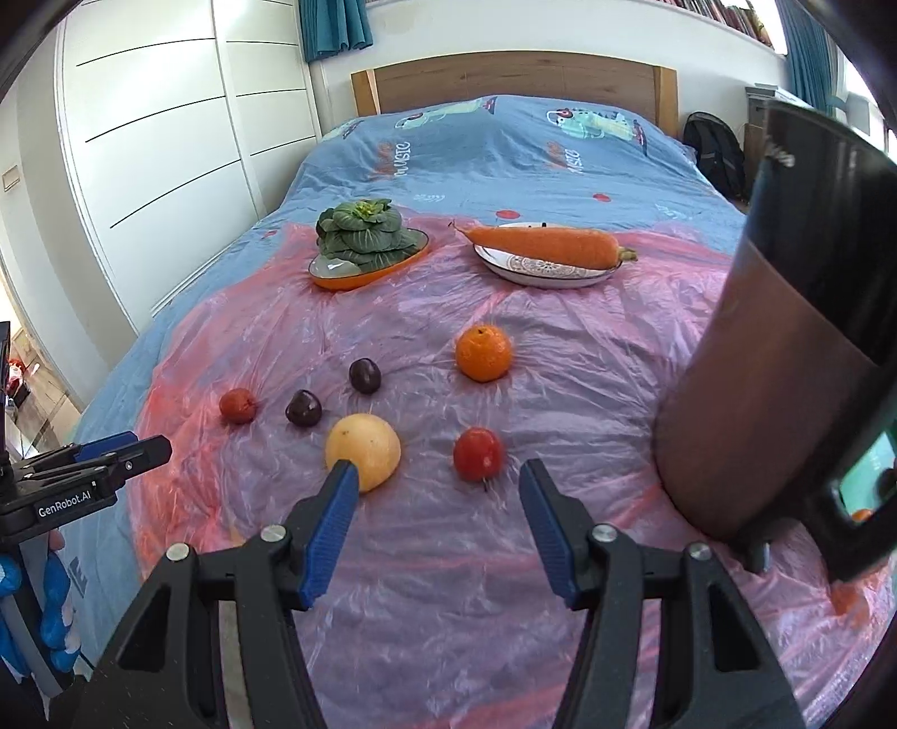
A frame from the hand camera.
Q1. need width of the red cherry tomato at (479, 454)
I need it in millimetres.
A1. approximately 31 millimetres

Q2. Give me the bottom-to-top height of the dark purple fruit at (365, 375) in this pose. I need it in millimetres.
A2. approximately 17 millimetres

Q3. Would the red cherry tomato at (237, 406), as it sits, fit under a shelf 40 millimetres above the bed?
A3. yes

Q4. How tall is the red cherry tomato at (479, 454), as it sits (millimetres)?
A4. approximately 20 millimetres

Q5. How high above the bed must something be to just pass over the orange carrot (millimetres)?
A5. approximately 38 millimetres

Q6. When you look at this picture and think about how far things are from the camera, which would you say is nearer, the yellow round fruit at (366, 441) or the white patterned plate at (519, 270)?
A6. the yellow round fruit

